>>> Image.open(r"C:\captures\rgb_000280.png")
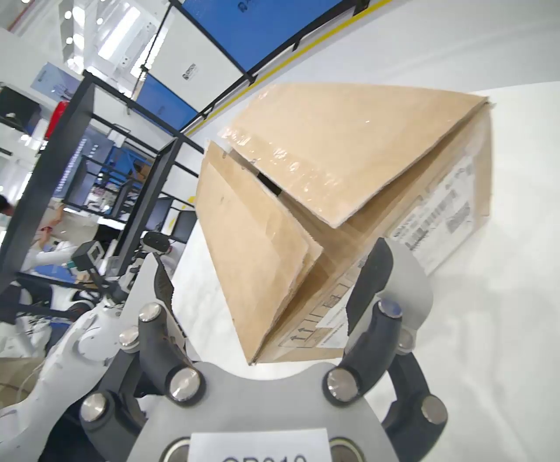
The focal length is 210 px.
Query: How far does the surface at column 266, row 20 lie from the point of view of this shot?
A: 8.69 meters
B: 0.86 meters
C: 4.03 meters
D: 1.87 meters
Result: D
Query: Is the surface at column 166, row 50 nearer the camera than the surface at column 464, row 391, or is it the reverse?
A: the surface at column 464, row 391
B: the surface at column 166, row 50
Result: A
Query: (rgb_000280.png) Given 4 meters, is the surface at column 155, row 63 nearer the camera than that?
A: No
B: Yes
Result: B
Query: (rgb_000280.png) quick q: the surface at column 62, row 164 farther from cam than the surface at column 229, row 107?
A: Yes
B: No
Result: B
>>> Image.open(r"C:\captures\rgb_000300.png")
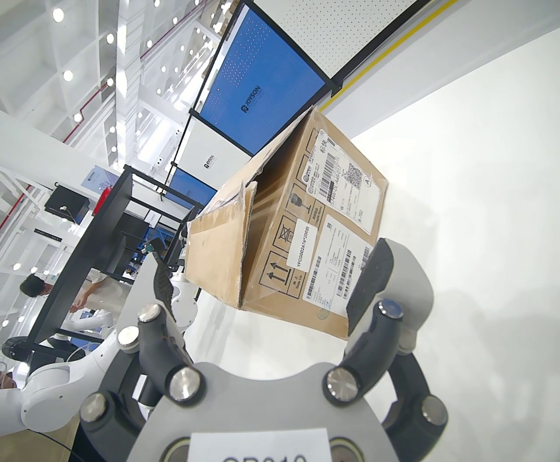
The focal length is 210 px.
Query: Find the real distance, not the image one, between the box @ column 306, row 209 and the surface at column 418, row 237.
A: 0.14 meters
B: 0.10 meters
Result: A
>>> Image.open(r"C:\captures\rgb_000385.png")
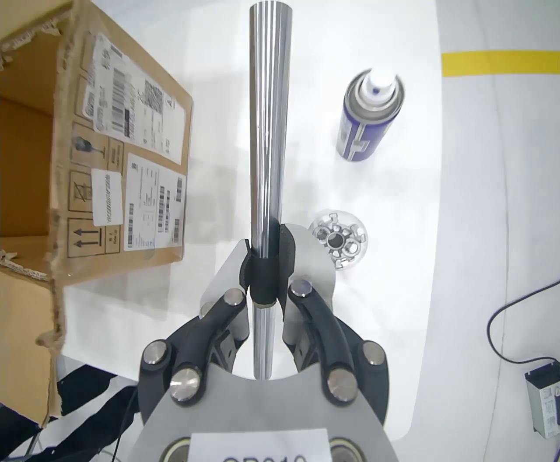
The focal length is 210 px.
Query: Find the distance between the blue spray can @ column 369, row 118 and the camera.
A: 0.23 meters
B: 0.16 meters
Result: B
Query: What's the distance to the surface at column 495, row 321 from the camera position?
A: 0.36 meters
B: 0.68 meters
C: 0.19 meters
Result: B
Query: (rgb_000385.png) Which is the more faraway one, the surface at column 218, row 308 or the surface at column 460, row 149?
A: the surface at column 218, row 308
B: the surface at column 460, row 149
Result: B
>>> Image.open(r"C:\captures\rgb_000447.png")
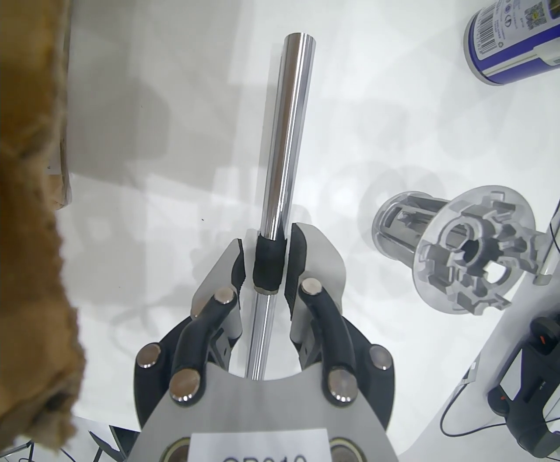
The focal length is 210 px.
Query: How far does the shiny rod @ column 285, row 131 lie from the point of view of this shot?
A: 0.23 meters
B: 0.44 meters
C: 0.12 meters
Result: C
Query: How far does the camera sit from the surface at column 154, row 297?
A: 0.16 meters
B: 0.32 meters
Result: A
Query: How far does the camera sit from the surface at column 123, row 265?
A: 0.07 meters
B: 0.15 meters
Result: B
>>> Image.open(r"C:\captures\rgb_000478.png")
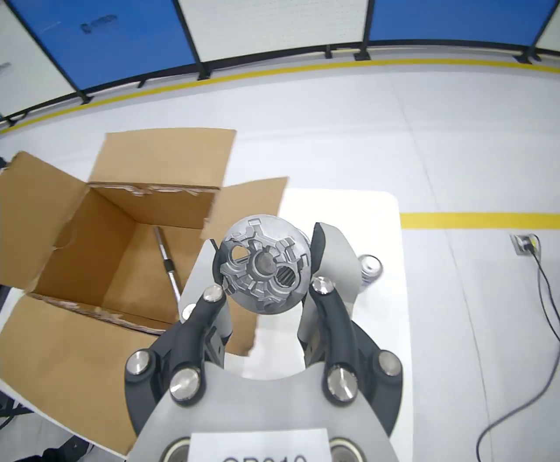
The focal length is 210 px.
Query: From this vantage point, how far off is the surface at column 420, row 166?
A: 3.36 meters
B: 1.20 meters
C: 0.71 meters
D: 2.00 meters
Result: B
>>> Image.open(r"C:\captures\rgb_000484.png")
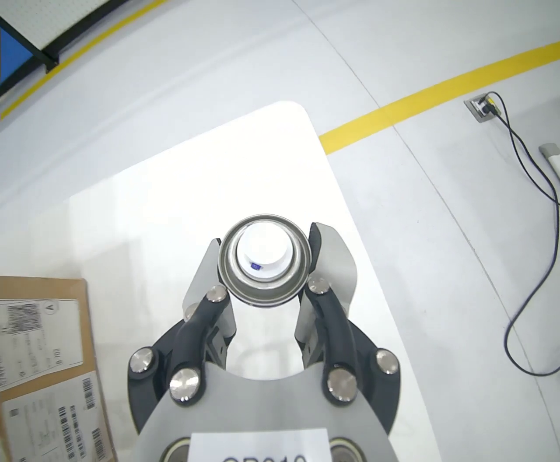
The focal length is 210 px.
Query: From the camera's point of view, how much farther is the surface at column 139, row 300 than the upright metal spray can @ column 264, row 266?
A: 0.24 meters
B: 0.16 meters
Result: B
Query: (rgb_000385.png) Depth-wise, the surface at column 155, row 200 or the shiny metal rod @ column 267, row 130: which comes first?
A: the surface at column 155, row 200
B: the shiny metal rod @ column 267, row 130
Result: B
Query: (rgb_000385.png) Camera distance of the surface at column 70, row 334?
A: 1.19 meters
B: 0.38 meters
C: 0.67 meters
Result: B
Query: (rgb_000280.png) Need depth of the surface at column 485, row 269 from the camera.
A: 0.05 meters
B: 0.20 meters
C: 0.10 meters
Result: B
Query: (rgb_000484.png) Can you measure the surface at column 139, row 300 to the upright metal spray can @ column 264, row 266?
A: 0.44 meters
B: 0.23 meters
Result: B
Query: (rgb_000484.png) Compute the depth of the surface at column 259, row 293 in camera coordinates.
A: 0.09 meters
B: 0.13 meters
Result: A
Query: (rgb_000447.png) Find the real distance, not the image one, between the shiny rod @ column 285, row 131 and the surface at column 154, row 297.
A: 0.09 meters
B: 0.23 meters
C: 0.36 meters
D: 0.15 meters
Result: D
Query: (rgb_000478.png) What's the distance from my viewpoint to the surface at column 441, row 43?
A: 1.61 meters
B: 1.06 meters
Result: A
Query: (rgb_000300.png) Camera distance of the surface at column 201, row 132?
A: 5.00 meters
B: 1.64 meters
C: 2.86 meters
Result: C
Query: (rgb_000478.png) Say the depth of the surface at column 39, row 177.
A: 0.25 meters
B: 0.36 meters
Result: B
